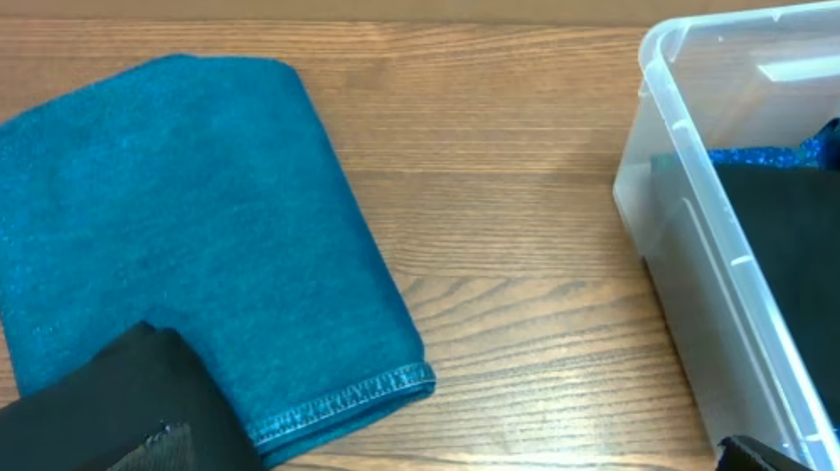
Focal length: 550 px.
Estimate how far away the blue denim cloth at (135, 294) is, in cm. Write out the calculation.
Actual size ≈ 22.5 cm
Opposite edges: (9, 349), (353, 200)
Size in pixels = √((353 - 9)² + (349 - 200)²) = 375 px
Depth = focal length × actual size / size in pixels = 550 × 22.5 / 375 = 33.0 cm
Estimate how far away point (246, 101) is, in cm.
38.2
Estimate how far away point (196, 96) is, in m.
0.377
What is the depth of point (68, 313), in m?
0.328
